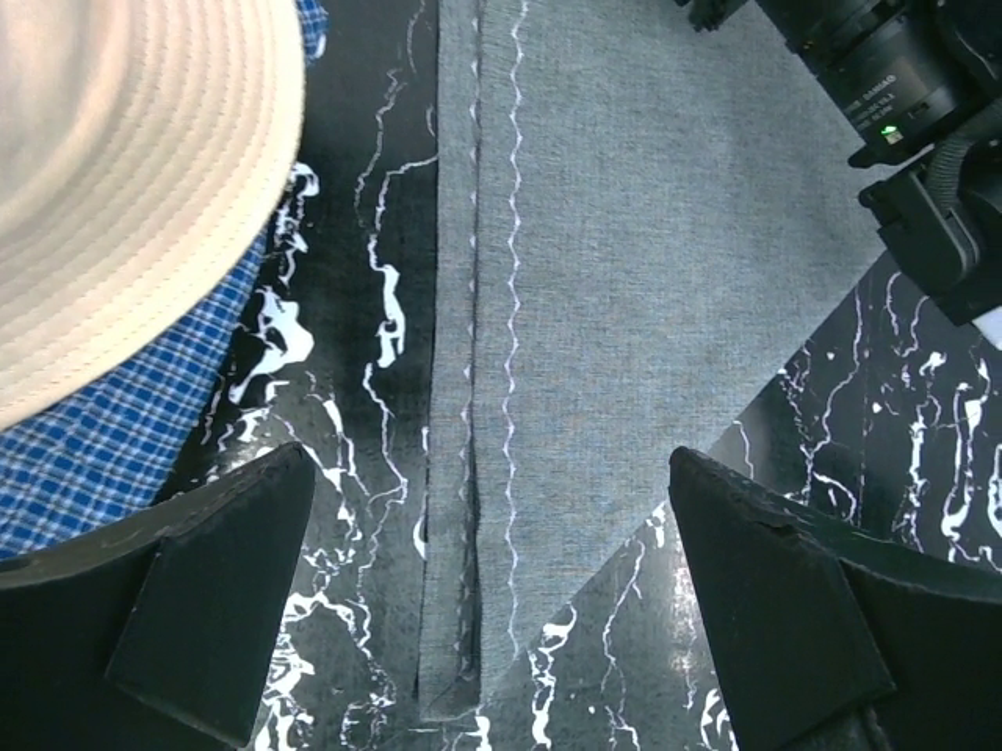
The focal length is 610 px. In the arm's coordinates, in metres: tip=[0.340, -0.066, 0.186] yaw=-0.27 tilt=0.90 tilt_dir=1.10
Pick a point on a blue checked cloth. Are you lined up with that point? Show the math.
Blue checked cloth: pixel (85, 462)
Where the gripper would land if lowered straight down: (416, 420)
Gap right in the picture ≈ -0.112 m
Gap up in the picture ≈ -0.006 m
Picture right, in the arm's axes = (cos(yaw), sin(yaw)) = (cos(-0.27), sin(-0.27)) = (0.964, -0.267)
Picture up, in the arm's axes = (-sin(yaw), cos(yaw)) = (0.267, 0.964)
Move = gap right * picture right + gap up * picture up = -0.112 * (0.964, -0.267) + (-0.006) * (0.267, 0.964) = (-0.110, 0.024) m
New position = tip + move = (0.340, -0.066) + (-0.110, 0.024) = (0.230, -0.042) m
Length of the move = sqrt((-0.110)^2 + 0.024^2) = 0.113 m
Lined up (within 0.02 m)? 0.113 >= 0.02, so no
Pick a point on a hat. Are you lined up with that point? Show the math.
Hat: pixel (151, 113)
Where the gripper would land if lowered straight down: (416, 420)
Gap right in the picture ≈ -0.088 m
Gap up in the picture ≈ 0.090 m
Picture right, in the arm's axes = (cos(yaw), sin(yaw)) = (cos(-0.27), sin(-0.27)) = (0.964, -0.267)
Picture up, in the arm's axes = (-sin(yaw), cos(yaw)) = (0.267, 0.964)
Move = gap right * picture right + gap up * picture up = -0.088 * (0.964, -0.267) + 0.090 * (0.267, 0.964) = (-0.061, 0.110) m
New position = tip + move = (0.340, -0.066) + (-0.061, 0.110) = (0.279, 0.044) m
Length of the move = sqrt((-0.061)^2 + 0.110^2) = 0.126 m
Lined up (within 0.02 m)? 0.126 >= 0.02, so no
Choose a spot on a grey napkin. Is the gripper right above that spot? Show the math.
Grey napkin: pixel (669, 226)
Where the gripper would land if lowered straight down: (416, 420)
Gap right in the picture ≈ 0.142 m
Gap up in the picture ≈ 0.112 m
Picture right, in the arm's axes = (cos(yaw), sin(yaw)) = (cos(-0.27), sin(-0.27)) = (0.964, -0.267)
Picture up, in the arm's axes = (-sin(yaw), cos(yaw)) = (0.267, 0.964)
Move = gap right * picture right + gap up * picture up = 0.142 * (0.964, -0.267) + 0.112 * (0.267, 0.964) = (0.167, 0.070) m
New position = tip + move = (0.340, -0.066) + (0.167, 0.070) = (0.507, 0.004) m
Length of the move = sqrt(0.167^2 + 0.070^2) = 0.181 m
Lined up (within 0.02 m)? 0.181 >= 0.02, so no
